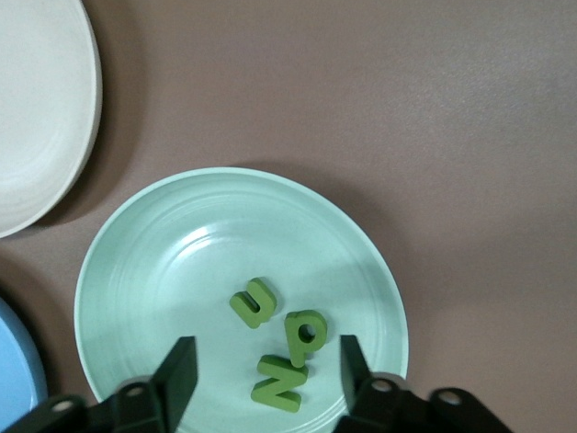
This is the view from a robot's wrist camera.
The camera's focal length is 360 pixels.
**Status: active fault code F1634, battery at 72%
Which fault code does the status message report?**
F1634

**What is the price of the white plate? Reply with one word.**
Unknown

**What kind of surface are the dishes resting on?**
A plain brownish surface

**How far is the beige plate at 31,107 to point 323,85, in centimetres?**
19 cm

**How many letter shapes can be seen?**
Three letters

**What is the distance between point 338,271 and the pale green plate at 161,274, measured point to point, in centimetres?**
11 cm

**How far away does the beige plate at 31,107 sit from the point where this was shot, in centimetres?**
23 cm

